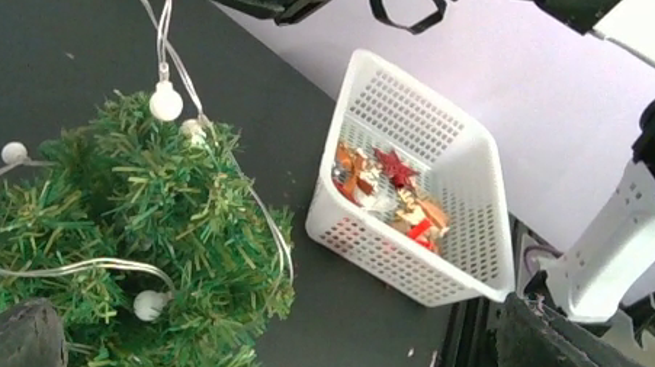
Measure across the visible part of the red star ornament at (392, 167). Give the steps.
Actual size: about 6.8 cm
Endpoints: (374, 150), (408, 182)
Size in pixels = sqrt((408 - 374)^2 + (182 - 150)^2) = 47 px
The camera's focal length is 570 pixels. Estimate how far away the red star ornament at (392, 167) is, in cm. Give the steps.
Depth = focal length * actual size / size in pixels = 570 * 6.8 / 47 = 82.5 cm
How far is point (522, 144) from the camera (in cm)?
90.0
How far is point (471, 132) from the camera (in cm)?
87.9
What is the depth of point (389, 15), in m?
0.890
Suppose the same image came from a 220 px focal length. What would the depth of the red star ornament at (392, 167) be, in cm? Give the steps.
Depth = focal length * actual size / size in pixels = 220 * 6.8 / 47 = 31.8 cm
